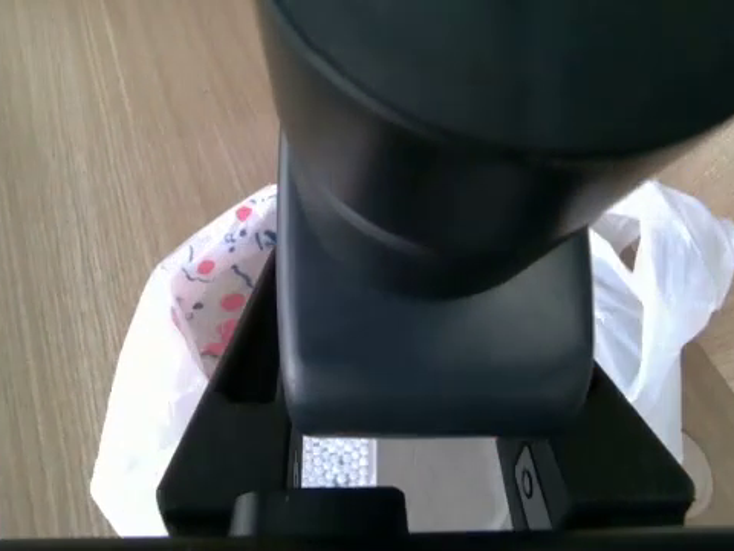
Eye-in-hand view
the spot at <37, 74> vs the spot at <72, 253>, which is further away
the spot at <37, 74>

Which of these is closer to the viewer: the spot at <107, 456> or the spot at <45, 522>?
the spot at <107, 456>

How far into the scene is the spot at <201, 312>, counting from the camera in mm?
around 335 mm

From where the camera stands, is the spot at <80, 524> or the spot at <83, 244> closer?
the spot at <80, 524>

